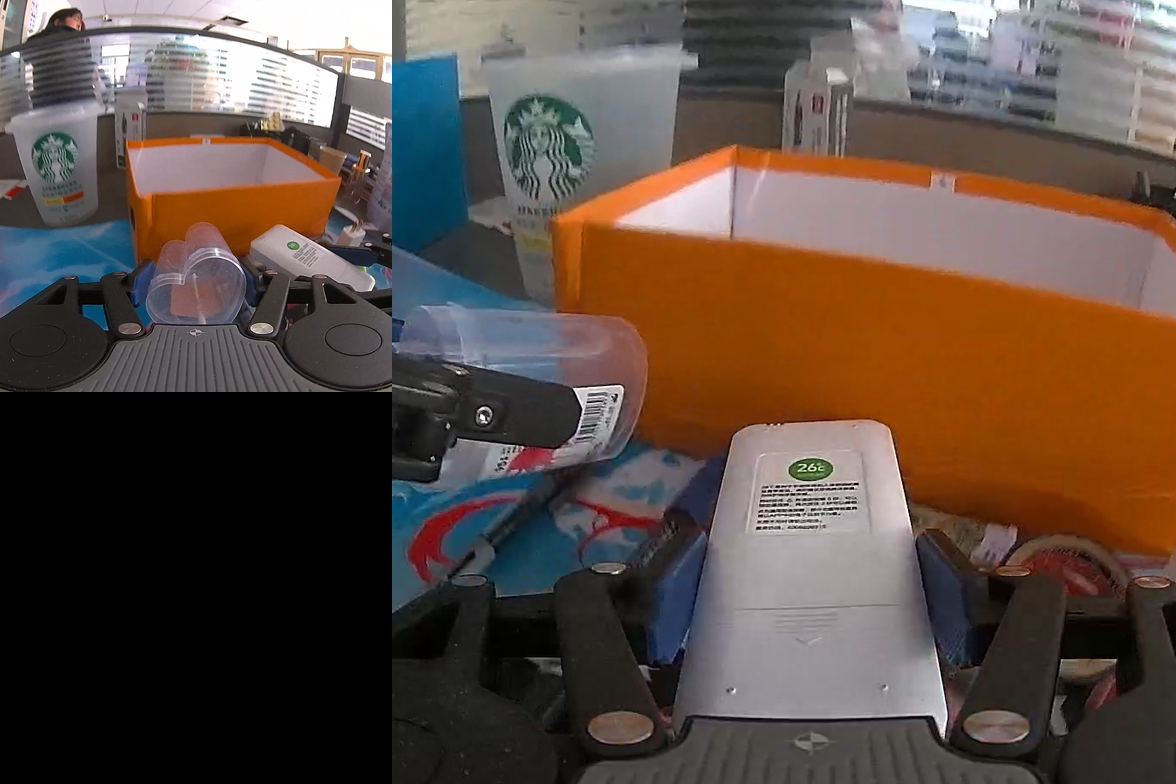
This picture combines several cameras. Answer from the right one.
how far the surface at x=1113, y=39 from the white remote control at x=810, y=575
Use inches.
20 in
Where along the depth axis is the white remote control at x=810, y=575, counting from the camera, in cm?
12 cm
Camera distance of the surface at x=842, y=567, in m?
0.12 m
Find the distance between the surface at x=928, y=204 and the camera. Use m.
0.38 m
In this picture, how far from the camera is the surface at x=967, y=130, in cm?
50 cm
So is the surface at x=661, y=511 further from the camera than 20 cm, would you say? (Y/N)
Y
